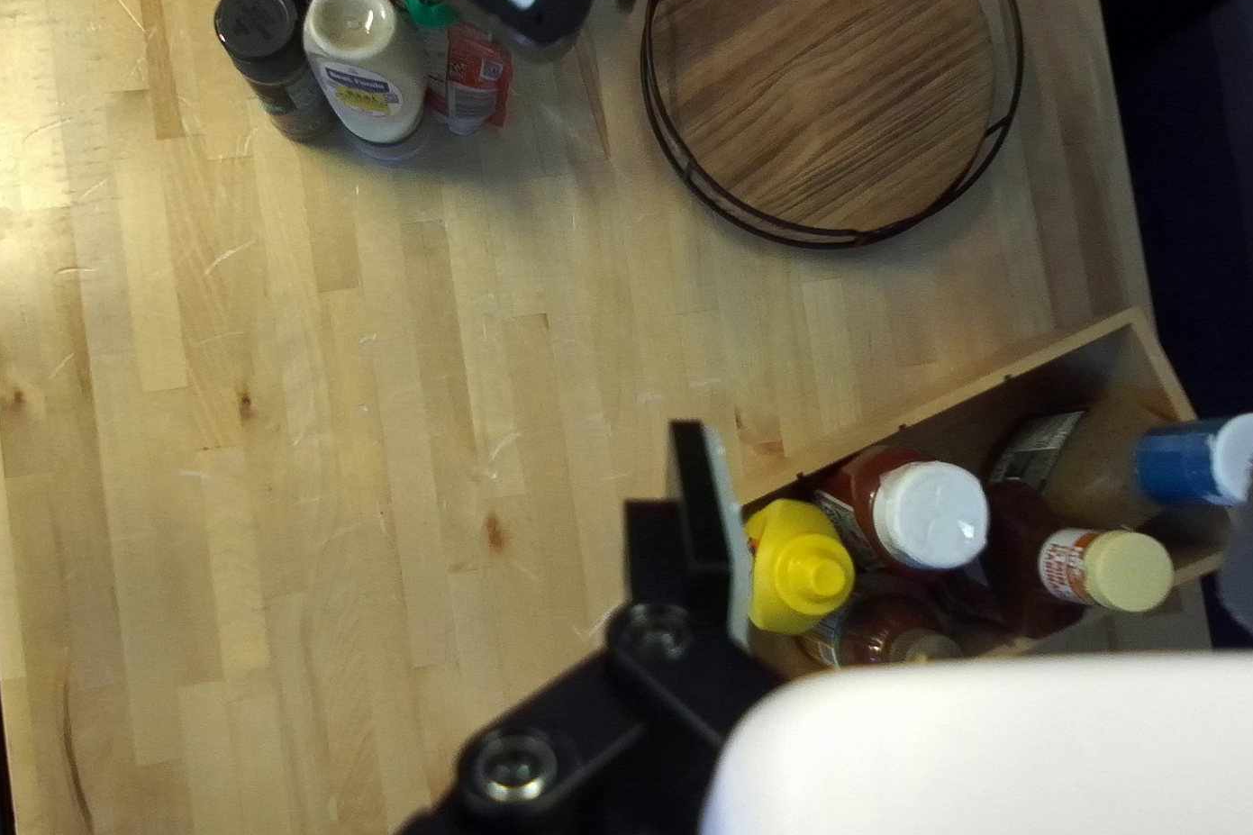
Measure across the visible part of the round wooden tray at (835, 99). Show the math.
Physical size ≈ 24.1 cm
Edges: (647, 109), (1014, 109)
Apparent size = 1014 - 647 = 367 px
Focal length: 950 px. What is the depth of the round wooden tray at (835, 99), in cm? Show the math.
Depth = focal length × physical size / apparent size = 950 × 24.1 / 367 = 62.4 cm
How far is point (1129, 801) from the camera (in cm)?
7.4
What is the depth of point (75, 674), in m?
0.569
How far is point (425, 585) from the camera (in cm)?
58.9
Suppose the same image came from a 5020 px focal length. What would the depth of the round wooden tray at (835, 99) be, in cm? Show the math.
Depth = focal length × physical size / apparent size = 5020 × 24.1 / 367 = 329.7 cm
